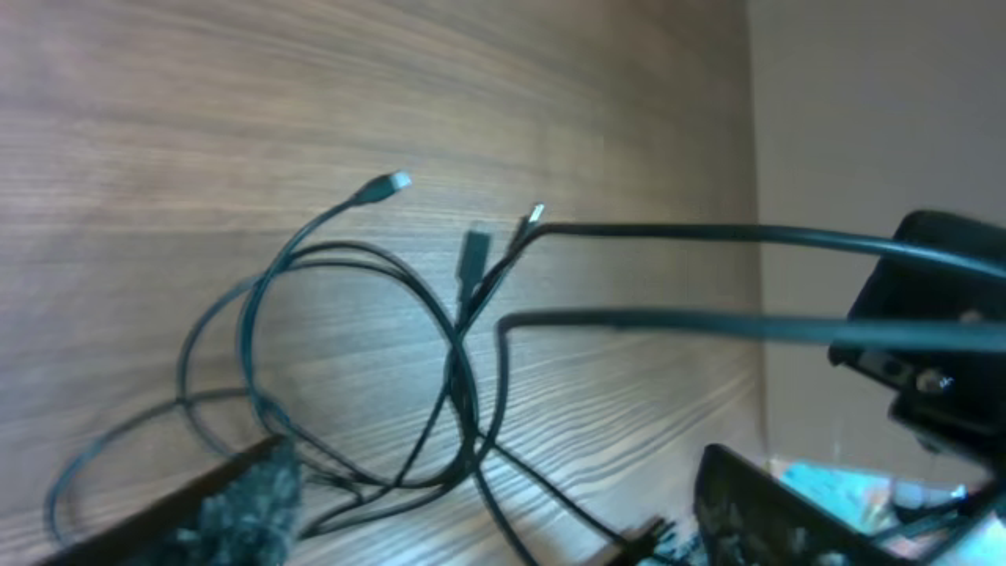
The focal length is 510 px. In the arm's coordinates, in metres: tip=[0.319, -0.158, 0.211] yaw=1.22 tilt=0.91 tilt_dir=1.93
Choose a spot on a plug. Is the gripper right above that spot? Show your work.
Plug: pixel (393, 186)
Spot straight below the gripper: (189, 373)
Gap right in the image ≈ 0.116 m
Gap up in the image ≈ 0.121 m
Image right, in the arm's axes = (cos(yaw), sin(yaw)) = (cos(1.22), sin(1.22)) = (0.344, 0.939)
Image up, in the arm's axes = (-sin(yaw), cos(yaw)) = (-0.939, 0.344)
Move = gap right × image right + gap up × image up = 0.116 × (0.344, 0.939) + 0.121 × (-0.939, 0.344) = (-0.074, 0.151) m
Goal = tip + move = (0.319, -0.158) + (-0.074, 0.151) = (0.245, -0.007) m
Length of the move = √((-0.074)² + 0.151²) = 0.168 m
Lined up (within 0.02 m)? 0.168 ≥ 0.02, so no
